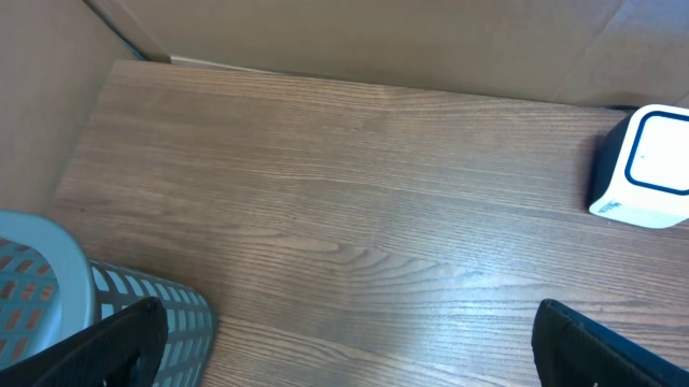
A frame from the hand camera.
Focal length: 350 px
* **the white barcode scanner at [640, 188] along-axis offset from the fingertips:** 11 in
* **the white barcode scanner at [640, 188] offset from gripper (L/R):** 13 in right
